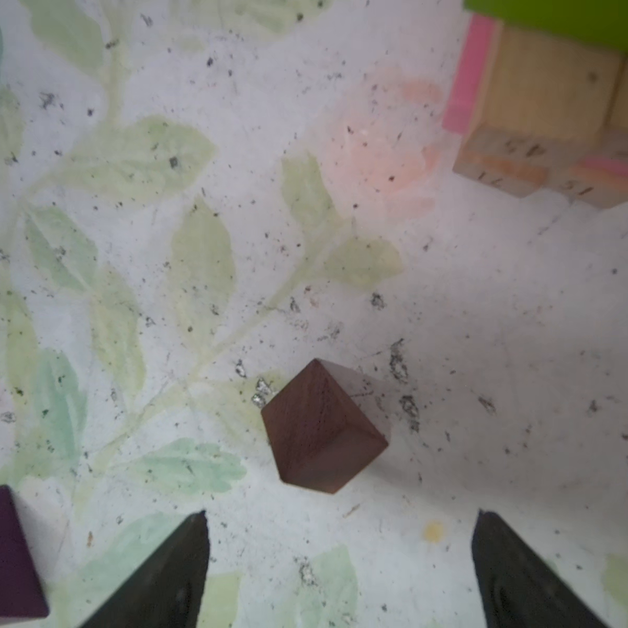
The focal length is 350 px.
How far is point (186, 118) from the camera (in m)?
0.123
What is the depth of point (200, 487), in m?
0.139
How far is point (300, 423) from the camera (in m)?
0.118
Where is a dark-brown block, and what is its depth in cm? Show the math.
Pixel: (321, 429)
Opposite edges: (279, 392), (350, 479)
Size in pixels = sqrt((350 - 279)^2 + (479 - 392)^2) = 112 px
Actual size: about 3.9 cm
Distance = focal length * actual size / size in pixels = 350 * 3.9 / 112 = 12.2 cm
